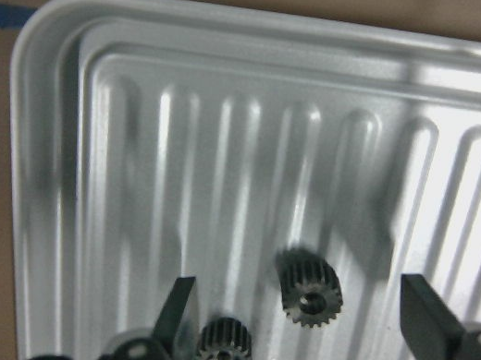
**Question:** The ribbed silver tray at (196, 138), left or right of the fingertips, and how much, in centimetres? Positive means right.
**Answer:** -3.5

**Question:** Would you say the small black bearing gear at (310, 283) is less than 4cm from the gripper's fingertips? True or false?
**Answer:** true

